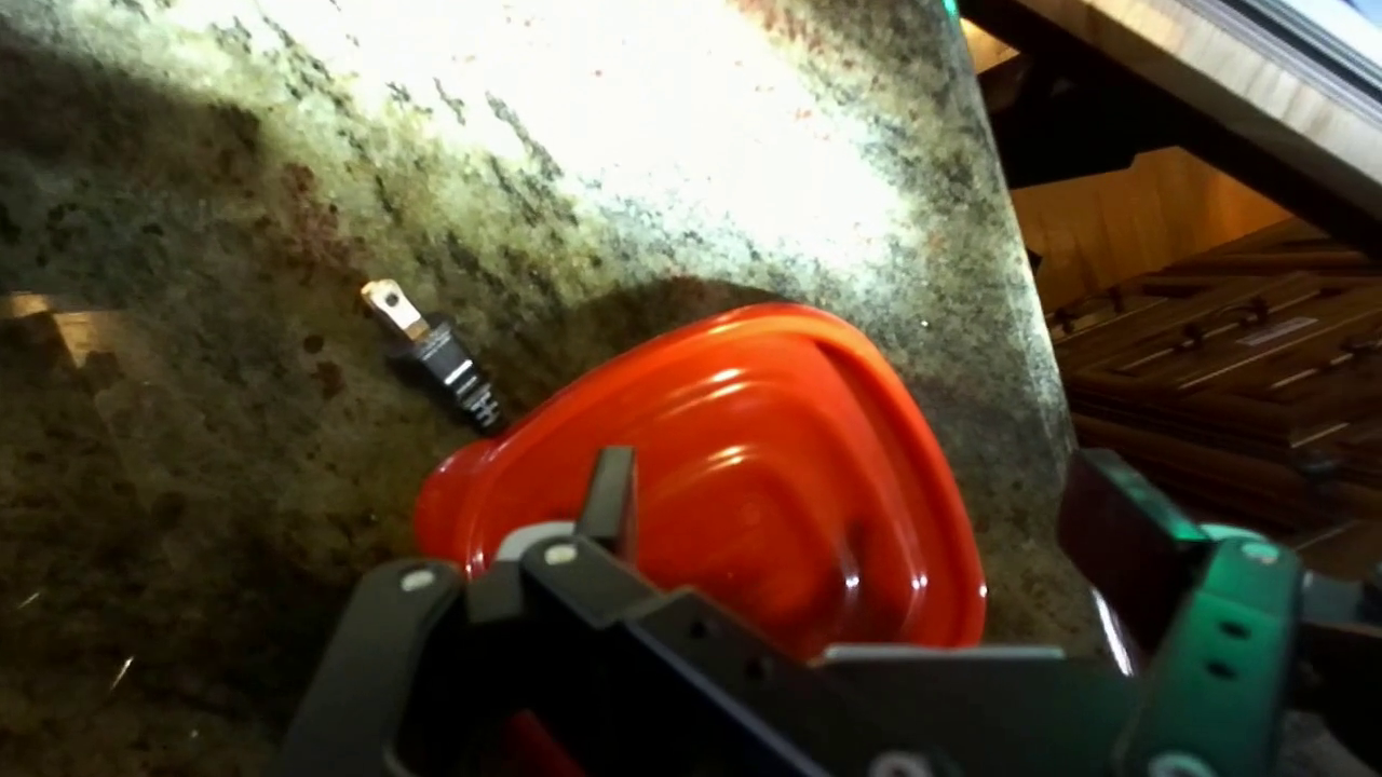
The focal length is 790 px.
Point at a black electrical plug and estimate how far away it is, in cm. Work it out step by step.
Pixel: (443, 356)
Opposite edges: (365, 285), (504, 425)
Apparent size = sqrt((504 - 365)^2 + (425 - 285)^2) = 197 px
True size ≈ 5.4 cm
Depth = focal length * true size / apparent size = 790 * 5.4 / 197 = 21.7 cm
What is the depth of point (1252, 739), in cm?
7.3
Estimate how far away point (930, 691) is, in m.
0.09
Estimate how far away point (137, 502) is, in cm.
22.9
